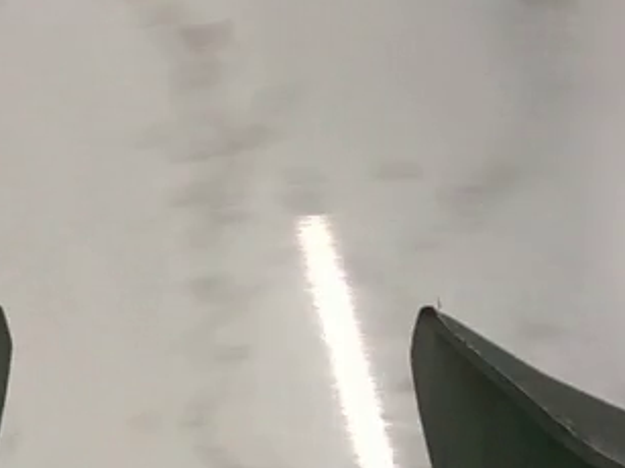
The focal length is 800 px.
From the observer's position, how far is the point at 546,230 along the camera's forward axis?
298 millimetres

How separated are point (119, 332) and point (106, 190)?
6.7 centimetres

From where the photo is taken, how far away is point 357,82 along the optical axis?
312mm

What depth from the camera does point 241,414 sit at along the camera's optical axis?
0.352 meters

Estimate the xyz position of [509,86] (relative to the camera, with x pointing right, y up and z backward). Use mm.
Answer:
(70, 53, -295)

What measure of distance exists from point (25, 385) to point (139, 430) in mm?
68

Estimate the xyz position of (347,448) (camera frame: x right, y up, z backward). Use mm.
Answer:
(14, -89, -337)

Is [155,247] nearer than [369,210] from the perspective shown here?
No

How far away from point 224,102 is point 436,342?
0.709ft

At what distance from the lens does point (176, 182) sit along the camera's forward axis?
34.5 centimetres

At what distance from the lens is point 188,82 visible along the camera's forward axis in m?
0.336

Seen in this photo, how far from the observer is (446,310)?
0.314 metres

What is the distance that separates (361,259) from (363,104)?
0.061 meters

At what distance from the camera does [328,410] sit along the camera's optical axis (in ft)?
1.106

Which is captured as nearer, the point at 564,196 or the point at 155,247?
the point at 564,196

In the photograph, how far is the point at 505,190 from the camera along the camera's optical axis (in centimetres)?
30.0

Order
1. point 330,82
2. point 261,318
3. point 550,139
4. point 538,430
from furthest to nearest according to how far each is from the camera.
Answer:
point 261,318
point 330,82
point 550,139
point 538,430

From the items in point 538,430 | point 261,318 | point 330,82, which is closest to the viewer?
point 538,430

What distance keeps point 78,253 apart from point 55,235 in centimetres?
1.5

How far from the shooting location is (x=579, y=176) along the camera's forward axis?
0.291 metres

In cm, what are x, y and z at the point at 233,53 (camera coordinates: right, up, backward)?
(-3.3, 7.5, -32.7)

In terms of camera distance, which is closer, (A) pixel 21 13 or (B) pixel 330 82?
(B) pixel 330 82

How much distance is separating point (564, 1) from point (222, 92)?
13.4 centimetres
